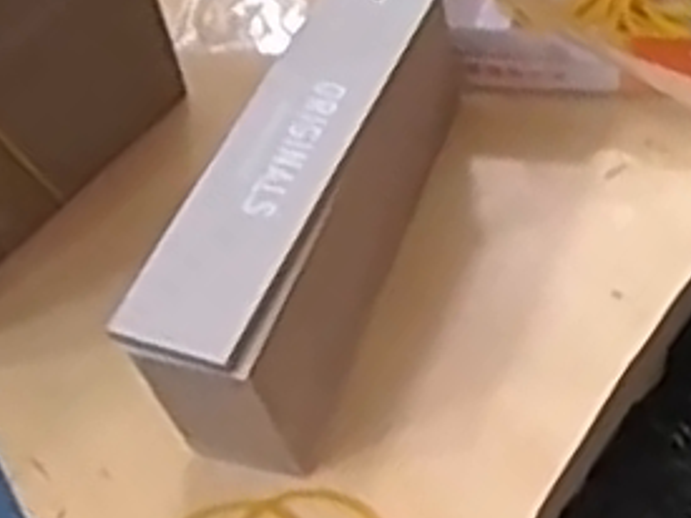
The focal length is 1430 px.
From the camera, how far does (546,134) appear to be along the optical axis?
16.41 inches

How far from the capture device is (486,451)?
0.364 m

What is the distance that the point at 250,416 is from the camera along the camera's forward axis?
375mm

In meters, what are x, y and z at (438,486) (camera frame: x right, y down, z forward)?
(0.024, 0.056, 0.361)

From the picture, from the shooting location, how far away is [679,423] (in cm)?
34.6

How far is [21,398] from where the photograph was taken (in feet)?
1.313

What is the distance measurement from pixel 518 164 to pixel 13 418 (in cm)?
15.3

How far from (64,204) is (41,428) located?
7.1 cm

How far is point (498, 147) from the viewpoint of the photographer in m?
0.418

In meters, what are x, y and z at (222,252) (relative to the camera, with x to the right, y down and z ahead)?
(-0.028, -0.002, 0.342)

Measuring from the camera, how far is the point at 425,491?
36.0 cm

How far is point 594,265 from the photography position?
1.272ft

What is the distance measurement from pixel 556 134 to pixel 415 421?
9.9 cm

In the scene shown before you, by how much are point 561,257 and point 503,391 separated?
0.043 m

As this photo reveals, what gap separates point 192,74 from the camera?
0.455 metres

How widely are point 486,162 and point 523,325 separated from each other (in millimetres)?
58

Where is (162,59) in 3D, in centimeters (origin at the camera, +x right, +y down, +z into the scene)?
(-5.3, -5.9, 43.0)
